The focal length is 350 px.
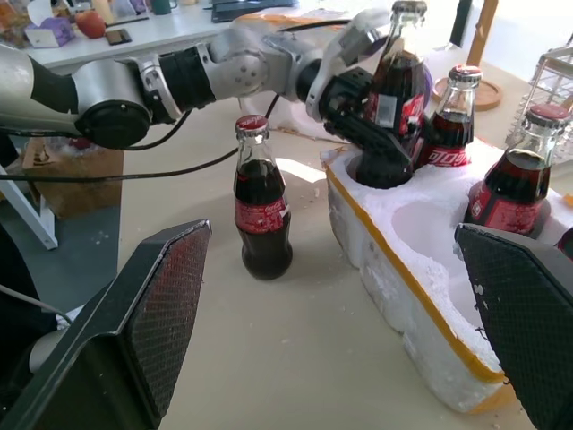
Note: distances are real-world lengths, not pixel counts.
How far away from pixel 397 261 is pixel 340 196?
0.098 meters

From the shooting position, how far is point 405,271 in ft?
0.878

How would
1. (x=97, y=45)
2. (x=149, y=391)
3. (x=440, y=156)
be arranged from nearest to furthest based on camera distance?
(x=149, y=391), (x=440, y=156), (x=97, y=45)

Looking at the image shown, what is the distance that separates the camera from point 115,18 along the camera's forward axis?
1361mm

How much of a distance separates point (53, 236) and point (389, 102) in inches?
63.69

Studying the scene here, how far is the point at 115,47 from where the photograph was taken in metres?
1.169

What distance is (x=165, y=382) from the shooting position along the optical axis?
69 millimetres

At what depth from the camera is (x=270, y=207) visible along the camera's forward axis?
0.328 m

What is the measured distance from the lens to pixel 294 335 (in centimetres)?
34.5

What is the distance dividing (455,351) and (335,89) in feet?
0.800

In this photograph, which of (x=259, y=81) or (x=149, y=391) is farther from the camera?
(x=259, y=81)

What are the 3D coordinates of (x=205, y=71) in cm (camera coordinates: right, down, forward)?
(-7.7, -14.4, 35.4)

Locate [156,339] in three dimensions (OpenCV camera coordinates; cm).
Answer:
(-2.3, 2.3, 6.5)

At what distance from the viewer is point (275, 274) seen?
389mm

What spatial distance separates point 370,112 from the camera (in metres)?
0.319

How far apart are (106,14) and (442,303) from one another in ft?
5.044

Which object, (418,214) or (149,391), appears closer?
(149,391)

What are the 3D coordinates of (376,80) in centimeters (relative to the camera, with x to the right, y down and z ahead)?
(8.0, -11.5, 30.1)

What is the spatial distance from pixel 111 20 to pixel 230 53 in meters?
1.286

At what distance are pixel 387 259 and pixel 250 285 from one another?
165 mm

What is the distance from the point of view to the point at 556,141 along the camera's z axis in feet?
0.857

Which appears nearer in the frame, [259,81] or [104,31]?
[259,81]

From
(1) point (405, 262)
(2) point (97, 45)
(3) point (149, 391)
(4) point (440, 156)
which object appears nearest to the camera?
(3) point (149, 391)
